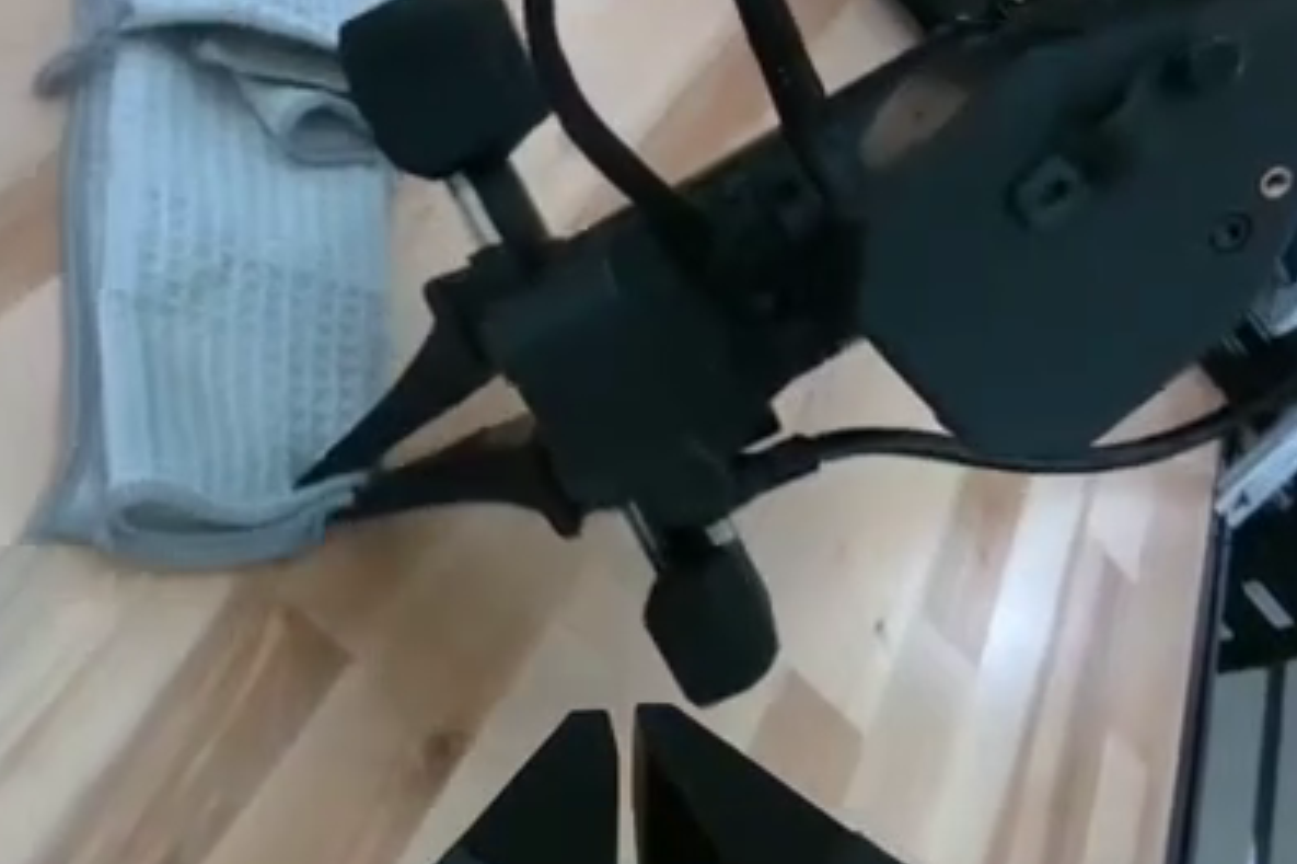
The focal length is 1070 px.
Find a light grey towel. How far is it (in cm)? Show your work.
Pixel: (228, 179)
Opposite edges: (67, 264), (386, 269)
Size in pixels = √((386 − 67)² + (269 − 264)²) = 319 px
Real size ≈ 10.1 cm
Distance from the camera = focal length × real size / size in pixels = 1070 × 10.1 / 319 = 33.9 cm
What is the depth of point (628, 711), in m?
0.352
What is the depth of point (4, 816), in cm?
24.5
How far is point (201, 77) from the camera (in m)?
0.338
